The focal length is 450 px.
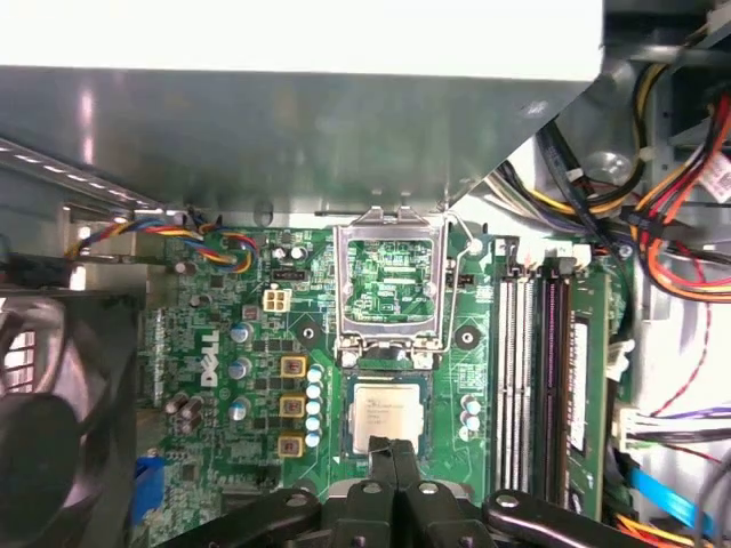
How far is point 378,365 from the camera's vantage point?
0.699 ft

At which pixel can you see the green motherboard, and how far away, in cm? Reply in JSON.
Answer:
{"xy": [474, 370], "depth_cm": 21.5}

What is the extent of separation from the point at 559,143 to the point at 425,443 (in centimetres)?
16.0

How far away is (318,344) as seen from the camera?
8.45 inches

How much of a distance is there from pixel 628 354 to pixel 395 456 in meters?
0.14

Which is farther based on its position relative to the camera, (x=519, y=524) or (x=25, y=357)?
(x=25, y=357)

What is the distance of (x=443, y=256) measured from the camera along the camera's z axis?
19.2 centimetres

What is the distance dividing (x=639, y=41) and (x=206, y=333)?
0.26m

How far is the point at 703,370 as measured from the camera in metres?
0.23

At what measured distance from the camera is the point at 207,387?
214 millimetres

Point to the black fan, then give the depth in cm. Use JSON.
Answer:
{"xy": [57, 434], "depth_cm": 12.2}

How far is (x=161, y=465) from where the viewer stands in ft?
0.69

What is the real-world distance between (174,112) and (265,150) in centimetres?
2.9

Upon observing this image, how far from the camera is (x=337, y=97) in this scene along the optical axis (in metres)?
0.08

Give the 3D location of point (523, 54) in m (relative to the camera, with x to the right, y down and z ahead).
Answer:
(0.026, -0.037, 0.074)

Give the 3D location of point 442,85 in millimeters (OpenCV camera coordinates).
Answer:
(13, -34, 78)

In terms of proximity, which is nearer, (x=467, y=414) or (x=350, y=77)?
(x=350, y=77)

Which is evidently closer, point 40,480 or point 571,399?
point 40,480

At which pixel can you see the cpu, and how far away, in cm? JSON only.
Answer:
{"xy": [387, 417], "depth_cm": 20.7}

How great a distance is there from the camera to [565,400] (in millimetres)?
205
